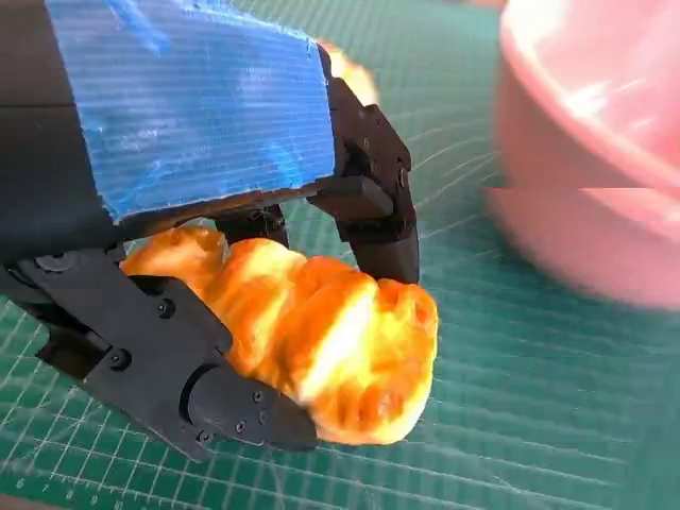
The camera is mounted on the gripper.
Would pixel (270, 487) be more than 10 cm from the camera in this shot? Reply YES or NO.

YES

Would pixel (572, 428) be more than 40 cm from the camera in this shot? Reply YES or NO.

NO

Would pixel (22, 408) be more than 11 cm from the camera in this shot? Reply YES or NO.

YES

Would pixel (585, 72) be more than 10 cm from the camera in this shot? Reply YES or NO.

YES

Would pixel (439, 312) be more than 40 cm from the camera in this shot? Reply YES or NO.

NO

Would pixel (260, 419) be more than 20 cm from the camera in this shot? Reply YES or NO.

NO

